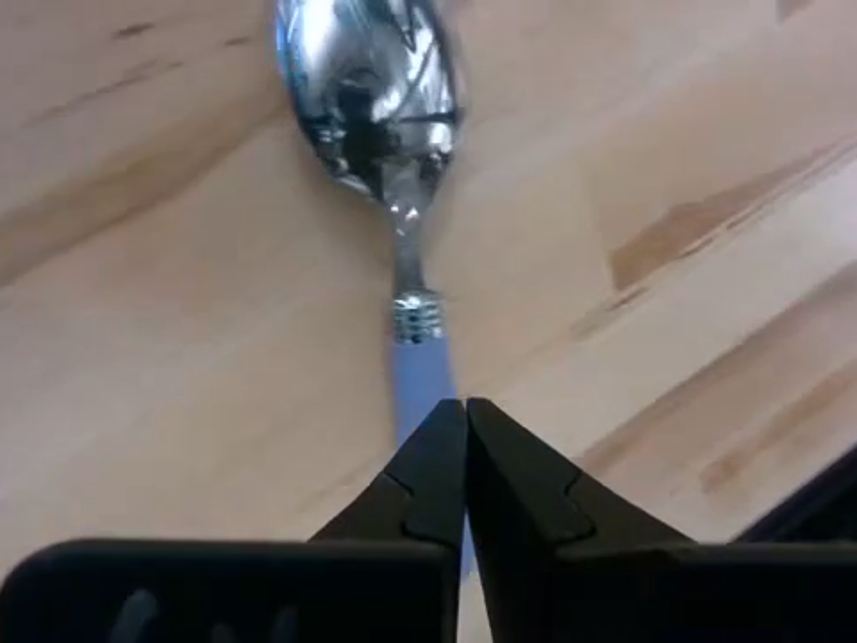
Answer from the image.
the move, not forward, that aims the claw at the silver spoon?
Left by 0.7 in / up by 2.6 in
